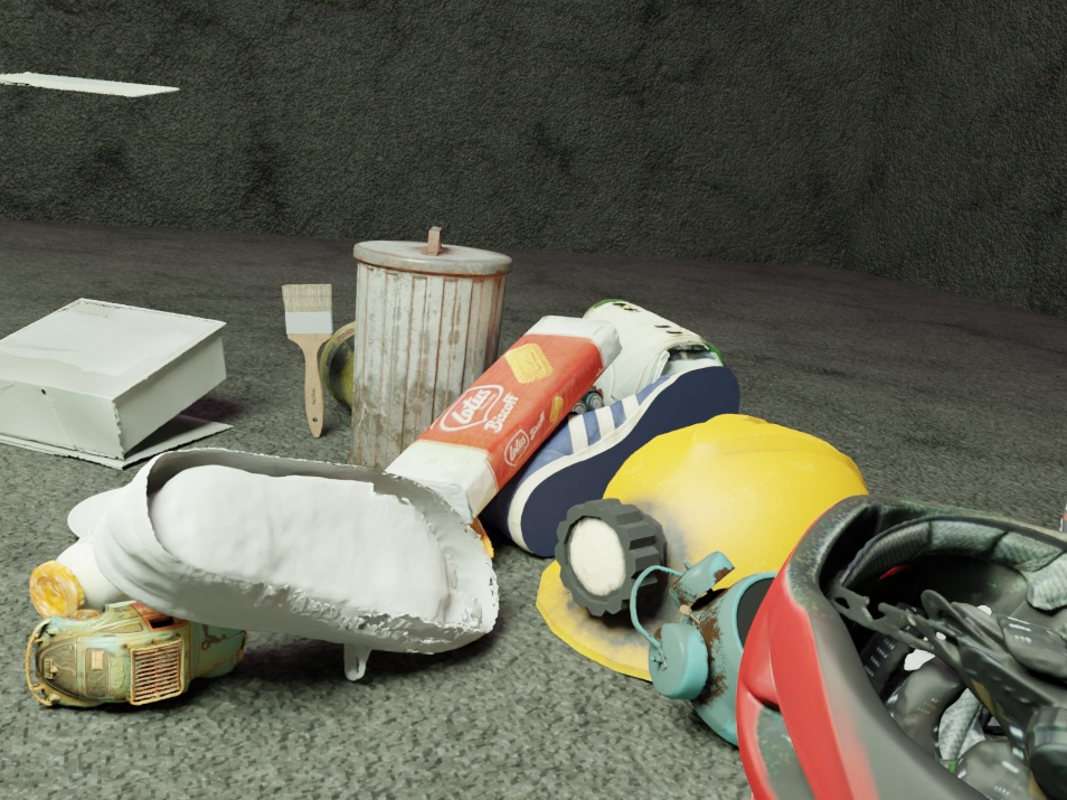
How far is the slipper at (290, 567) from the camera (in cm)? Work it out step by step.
Edge pixels: (111, 493), (493, 626)
True span across the view ≈ 21.3 cm
Span in pixels = sqrt((493 - 111)^2 + (626 - 493)^2) = 404 px
Focal length ≈ 1030 px
Depth = focal length * true span / span in pixels = 1030 * 21.3 / 404 = 54.3 cm
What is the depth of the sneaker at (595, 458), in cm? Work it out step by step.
Edge pixels: (503, 534), (724, 365)
True span across the view ≈ 22.2 cm
Span in pixels = sqrt((724 - 503)^2 + (534 - 365)^2) = 278 px
Depth = focal length * true span / span in pixels = 1030 * 22.2 / 278 = 82.3 cm
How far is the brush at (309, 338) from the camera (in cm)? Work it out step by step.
Edge pixels: (308, 283), (313, 437)
True span across the view ≈ 14.2 cm
Span in pixels = sqrt((313 - 308)^2 + (437 - 283)^2) = 154 px
Depth = focal length * true span / span in pixels = 1030 * 14.2 / 154 = 95.0 cm
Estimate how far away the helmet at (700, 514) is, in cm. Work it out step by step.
Edge pixels: (560, 639), (798, 430)
True span across the view ≈ 20.7 cm
Span in pixels = sqrt((798 - 560)^2 + (639 - 430)^2) = 317 px
Depth = focal length * true span / span in pixels = 1030 * 20.7 / 317 = 67.3 cm
